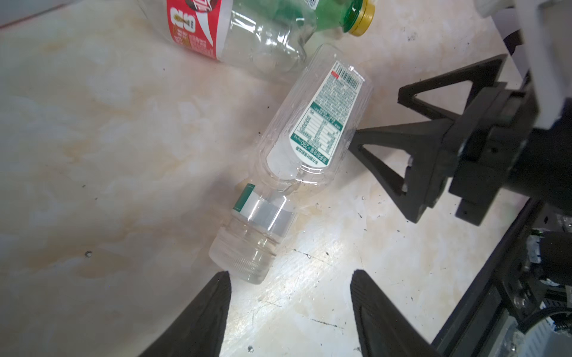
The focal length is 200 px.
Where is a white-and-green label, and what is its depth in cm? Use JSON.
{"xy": [318, 129], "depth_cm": 13.0}
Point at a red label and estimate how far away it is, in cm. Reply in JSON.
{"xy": [191, 15], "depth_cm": 13.5}
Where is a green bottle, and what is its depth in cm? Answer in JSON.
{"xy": [346, 14], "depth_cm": 19.3}
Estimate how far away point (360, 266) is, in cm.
19.2
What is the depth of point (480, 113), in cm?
11.1
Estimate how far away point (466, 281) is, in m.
0.238
